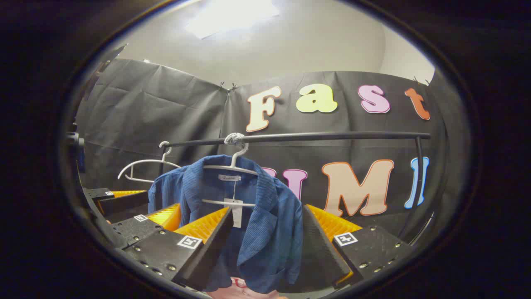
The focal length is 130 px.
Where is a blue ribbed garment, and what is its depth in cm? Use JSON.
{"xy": [277, 236], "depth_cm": 27.1}
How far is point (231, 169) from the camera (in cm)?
28.0
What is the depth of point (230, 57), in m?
0.991
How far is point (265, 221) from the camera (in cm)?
26.5
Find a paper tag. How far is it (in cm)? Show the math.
Location: (225, 177)
Endpoints: (218, 177), (241, 179)
Size in the image = √((241 - 218)² + (179 - 177)²) = 23 px
Real size ≈ 5.2 cm
Depth = focal length · real size / size in the image = 130 · 5.2 / 23 = 29.4 cm
